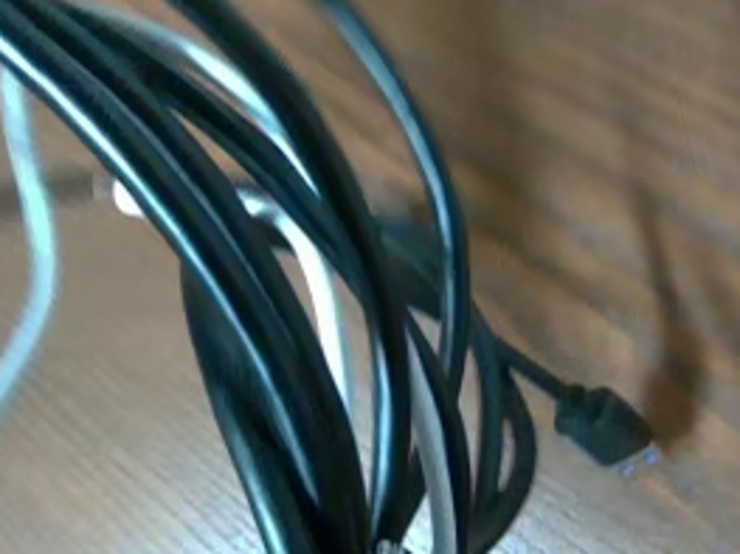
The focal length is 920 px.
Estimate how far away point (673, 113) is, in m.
0.225
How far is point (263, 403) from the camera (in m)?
0.094
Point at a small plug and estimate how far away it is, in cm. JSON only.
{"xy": [603, 423], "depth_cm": 21.7}
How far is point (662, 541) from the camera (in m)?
0.212
